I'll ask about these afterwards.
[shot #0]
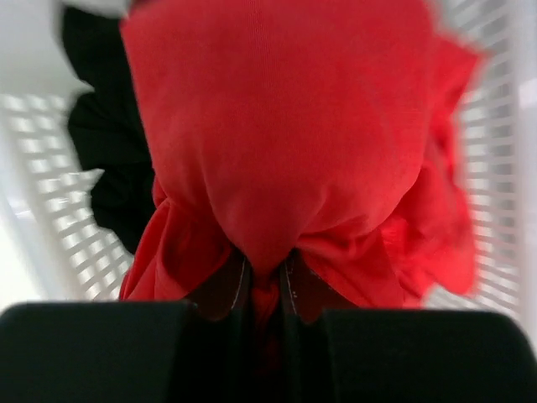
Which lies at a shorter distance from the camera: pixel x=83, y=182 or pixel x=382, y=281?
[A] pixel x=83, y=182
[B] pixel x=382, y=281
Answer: [B] pixel x=382, y=281
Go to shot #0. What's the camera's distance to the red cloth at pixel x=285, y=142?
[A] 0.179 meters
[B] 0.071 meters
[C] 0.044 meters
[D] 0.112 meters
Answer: [D] 0.112 meters
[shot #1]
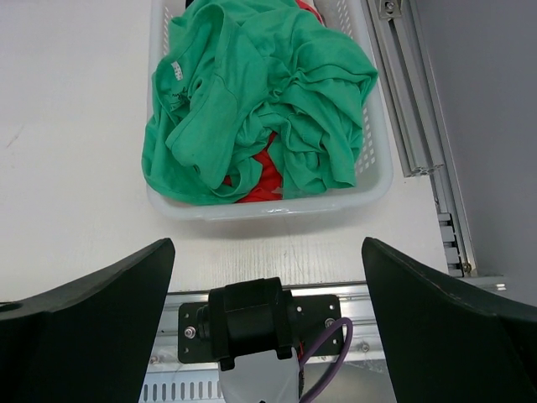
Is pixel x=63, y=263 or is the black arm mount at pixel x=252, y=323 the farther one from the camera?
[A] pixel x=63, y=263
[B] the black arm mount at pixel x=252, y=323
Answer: [A] pixel x=63, y=263
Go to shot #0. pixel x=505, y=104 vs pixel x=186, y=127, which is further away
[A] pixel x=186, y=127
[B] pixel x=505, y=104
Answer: [B] pixel x=505, y=104
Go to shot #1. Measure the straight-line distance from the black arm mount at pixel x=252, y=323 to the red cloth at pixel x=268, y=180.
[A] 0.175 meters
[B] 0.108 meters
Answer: [A] 0.175 meters
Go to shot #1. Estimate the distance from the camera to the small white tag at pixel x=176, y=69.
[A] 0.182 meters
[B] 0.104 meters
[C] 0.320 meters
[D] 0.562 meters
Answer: [C] 0.320 meters
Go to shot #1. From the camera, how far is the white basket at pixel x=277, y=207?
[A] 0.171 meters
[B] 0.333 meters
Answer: [B] 0.333 meters
